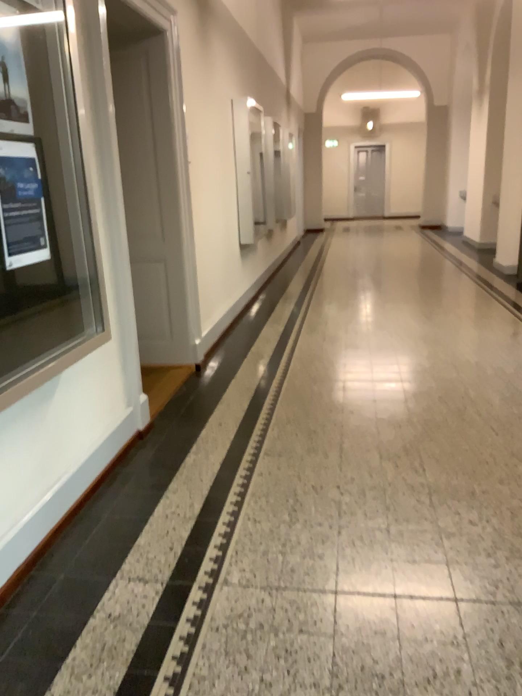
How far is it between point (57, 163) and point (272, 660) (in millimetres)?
1938

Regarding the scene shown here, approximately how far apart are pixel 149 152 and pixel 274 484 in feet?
8.38

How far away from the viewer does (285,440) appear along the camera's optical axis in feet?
10.6

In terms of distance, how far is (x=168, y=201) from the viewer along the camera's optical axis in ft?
13.8

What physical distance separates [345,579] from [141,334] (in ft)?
9.18

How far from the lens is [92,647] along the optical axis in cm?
182

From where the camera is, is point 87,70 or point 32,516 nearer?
point 32,516

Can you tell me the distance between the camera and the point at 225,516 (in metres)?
2.52

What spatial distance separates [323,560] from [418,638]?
1.55ft

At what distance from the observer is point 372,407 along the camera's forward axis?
365 centimetres

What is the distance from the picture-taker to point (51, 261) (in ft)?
7.49

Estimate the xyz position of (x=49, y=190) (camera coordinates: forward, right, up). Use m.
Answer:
(2.29, -0.83, 0.61)

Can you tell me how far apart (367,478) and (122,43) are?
3.18m

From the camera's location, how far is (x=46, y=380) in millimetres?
2197

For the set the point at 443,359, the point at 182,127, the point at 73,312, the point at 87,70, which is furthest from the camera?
the point at 443,359

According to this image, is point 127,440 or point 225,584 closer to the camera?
point 225,584

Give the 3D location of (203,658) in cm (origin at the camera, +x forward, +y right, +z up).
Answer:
(176, -18, -94)

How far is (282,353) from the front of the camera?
4.85 m

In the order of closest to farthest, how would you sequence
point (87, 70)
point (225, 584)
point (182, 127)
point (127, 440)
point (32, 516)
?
point (225, 584) < point (32, 516) < point (87, 70) < point (127, 440) < point (182, 127)

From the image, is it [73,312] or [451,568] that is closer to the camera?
[451,568]

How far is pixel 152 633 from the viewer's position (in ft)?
6.10

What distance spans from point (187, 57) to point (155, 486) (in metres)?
3.25

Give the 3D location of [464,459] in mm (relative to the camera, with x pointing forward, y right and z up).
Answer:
(2941, 1019, -571)
